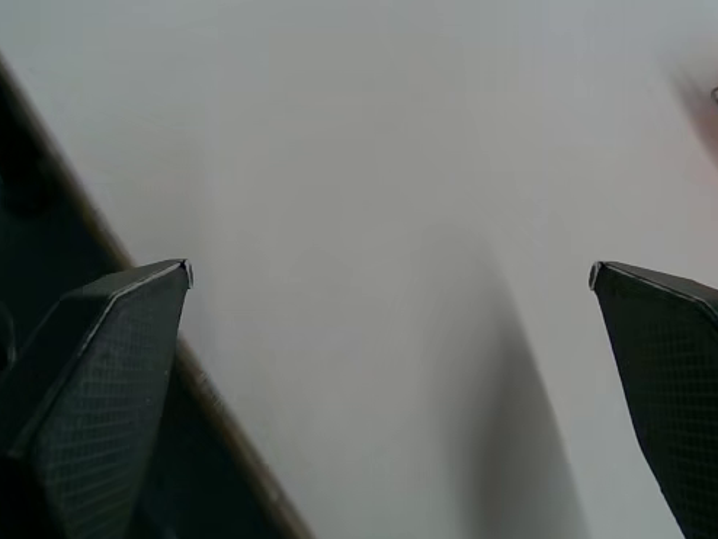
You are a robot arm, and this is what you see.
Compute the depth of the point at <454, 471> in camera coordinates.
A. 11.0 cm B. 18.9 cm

A.

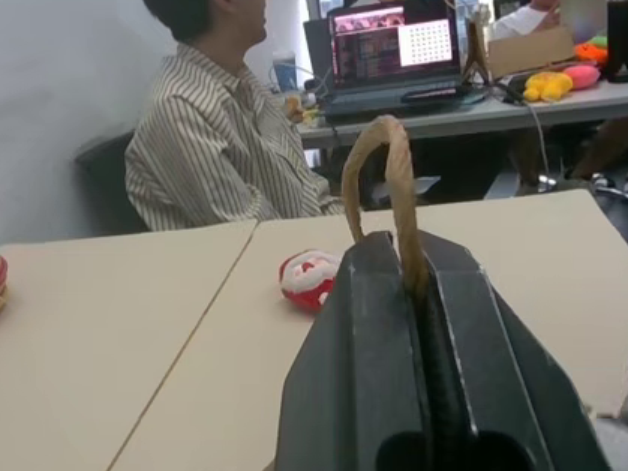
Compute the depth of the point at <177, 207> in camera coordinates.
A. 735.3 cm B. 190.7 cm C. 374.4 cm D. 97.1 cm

D.

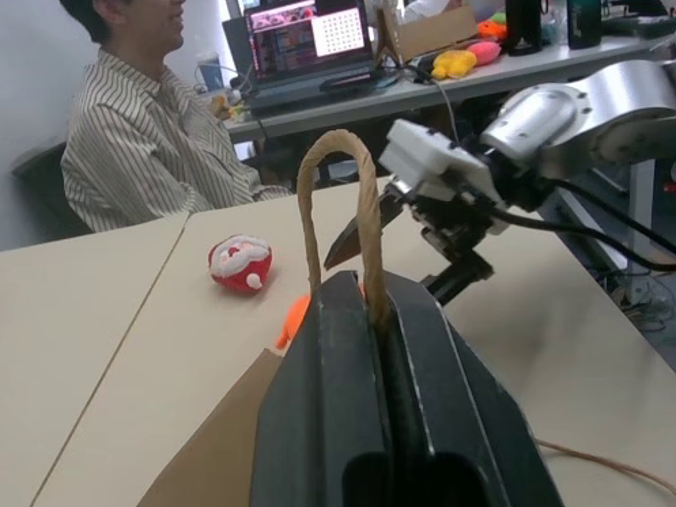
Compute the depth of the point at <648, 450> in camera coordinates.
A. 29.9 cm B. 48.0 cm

A.

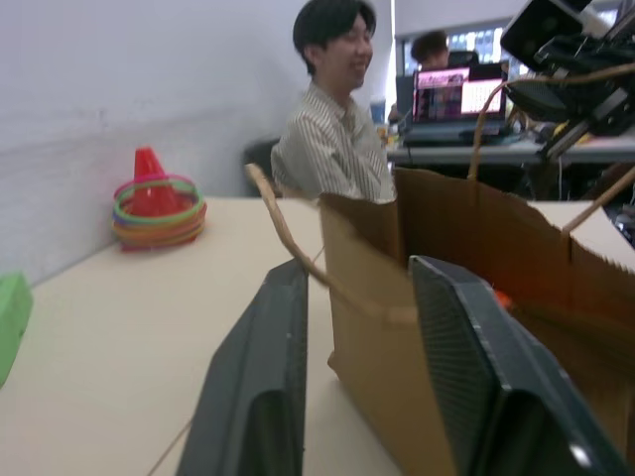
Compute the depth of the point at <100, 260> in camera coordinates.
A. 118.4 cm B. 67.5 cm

B.

